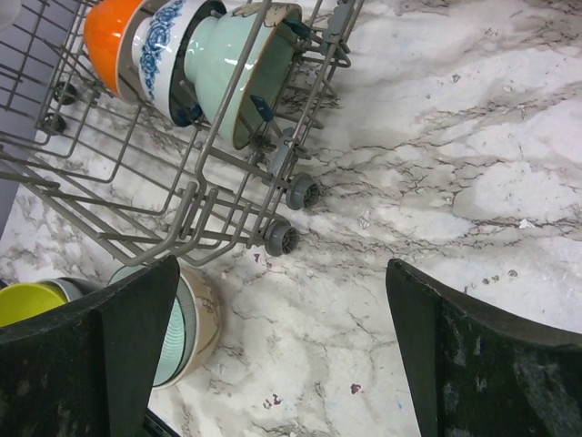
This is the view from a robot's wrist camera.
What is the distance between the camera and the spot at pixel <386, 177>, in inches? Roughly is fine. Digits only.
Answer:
12
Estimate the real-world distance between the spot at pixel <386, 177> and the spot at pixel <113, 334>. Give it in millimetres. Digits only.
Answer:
265
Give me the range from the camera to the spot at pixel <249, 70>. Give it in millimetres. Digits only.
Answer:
232
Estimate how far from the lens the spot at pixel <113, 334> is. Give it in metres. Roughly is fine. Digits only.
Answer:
0.10
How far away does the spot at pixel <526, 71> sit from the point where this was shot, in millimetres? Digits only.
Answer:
277
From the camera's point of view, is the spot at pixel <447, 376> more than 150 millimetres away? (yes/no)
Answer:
no
